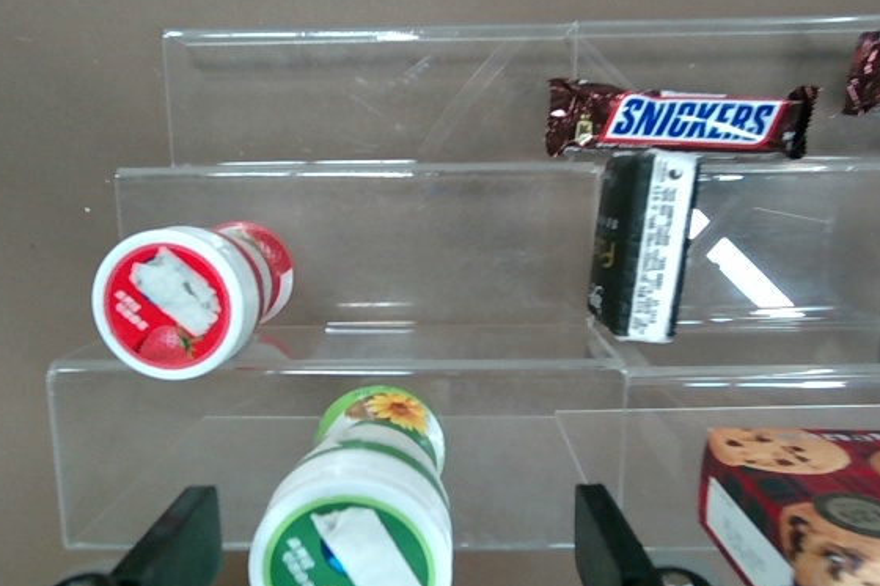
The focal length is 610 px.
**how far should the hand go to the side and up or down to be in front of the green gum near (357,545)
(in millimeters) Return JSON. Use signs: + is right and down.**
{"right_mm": -11, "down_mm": 15}

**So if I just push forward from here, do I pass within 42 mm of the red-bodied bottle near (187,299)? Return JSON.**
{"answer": false}

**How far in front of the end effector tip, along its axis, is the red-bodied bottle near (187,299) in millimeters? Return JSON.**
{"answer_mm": 62}

